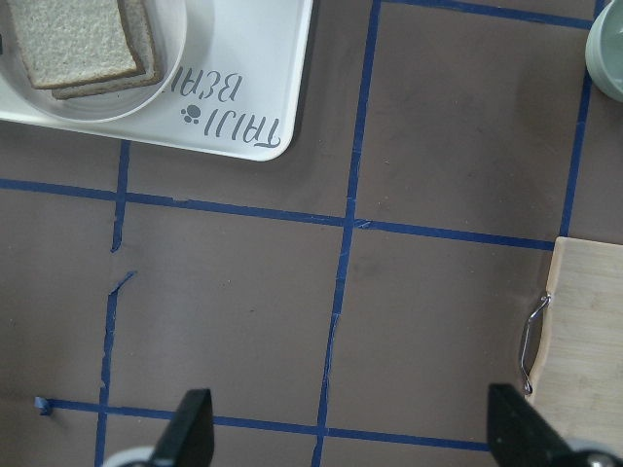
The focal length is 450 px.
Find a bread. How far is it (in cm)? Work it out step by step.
Position in the image: (72, 43)
Opposite edges: (20, 46), (123, 28)
Span in pixels = sqrt((123 - 20)^2 + (46 - 28)^2) = 105 px
Real span: about 10.0 cm
Distance = focal length * real span / span in pixels = 450 * 10.0 / 105 = 42.9 cm
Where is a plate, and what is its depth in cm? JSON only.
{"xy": [79, 112], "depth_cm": 46.8}
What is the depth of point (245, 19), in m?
0.464
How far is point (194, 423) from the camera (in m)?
0.125
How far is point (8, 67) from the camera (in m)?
0.449
